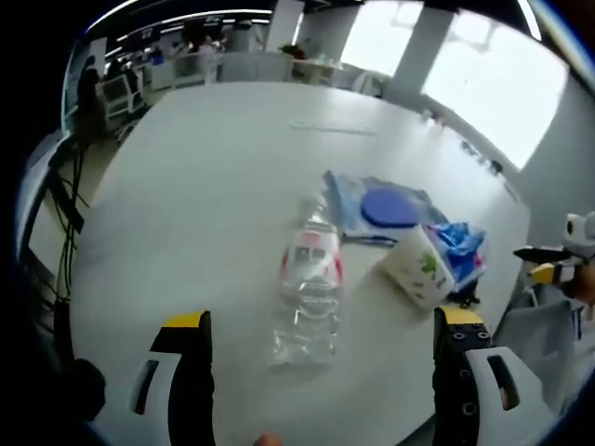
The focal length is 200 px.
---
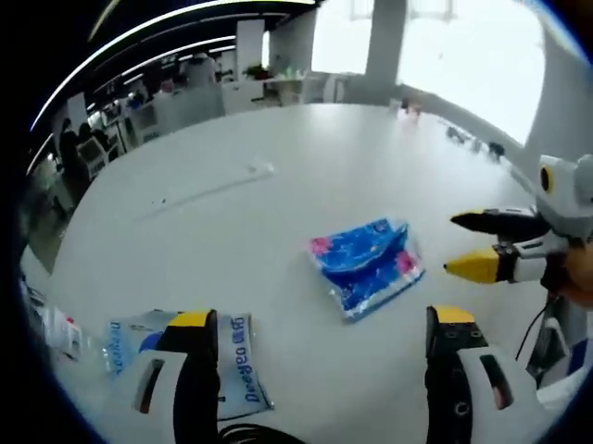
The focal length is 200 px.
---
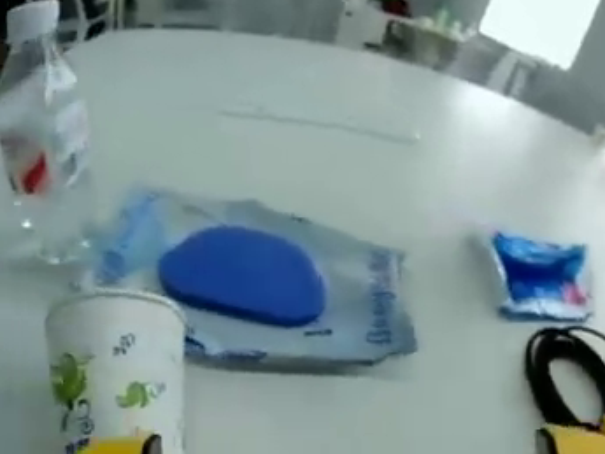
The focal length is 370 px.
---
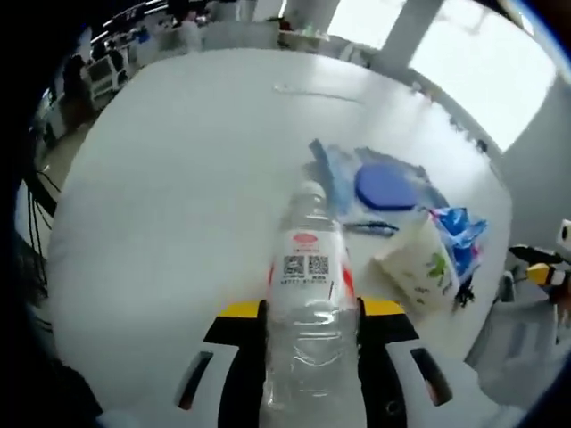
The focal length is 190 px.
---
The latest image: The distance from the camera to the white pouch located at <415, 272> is 13.5 centimetres.
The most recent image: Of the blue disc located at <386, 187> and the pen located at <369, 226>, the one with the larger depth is the blue disc.
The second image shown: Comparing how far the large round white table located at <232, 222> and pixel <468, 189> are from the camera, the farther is pixel <468, 189>.
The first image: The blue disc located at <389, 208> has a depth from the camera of 29.2 centimetres.
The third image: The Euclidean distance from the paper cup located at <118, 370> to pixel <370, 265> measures 18.7 centimetres.
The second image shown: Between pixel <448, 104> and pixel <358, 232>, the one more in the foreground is pixel <358, 232>.
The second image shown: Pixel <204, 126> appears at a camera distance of 62.7 centimetres.
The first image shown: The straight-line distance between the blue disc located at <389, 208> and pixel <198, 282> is 27.7 centimetres.
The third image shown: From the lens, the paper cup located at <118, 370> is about 12.3 centimetres away.
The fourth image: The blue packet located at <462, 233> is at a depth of 19.5 centimetres.
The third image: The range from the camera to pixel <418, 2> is 467.9 centimetres.
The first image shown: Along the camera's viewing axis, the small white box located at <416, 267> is 18.4 centimetres out.
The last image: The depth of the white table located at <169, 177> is 17.1 centimetres.
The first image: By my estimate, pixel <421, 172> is 45.1 centimetres from the camera.
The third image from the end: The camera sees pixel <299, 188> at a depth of 34.4 centimetres.
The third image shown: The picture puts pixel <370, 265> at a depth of 26.4 centimetres.
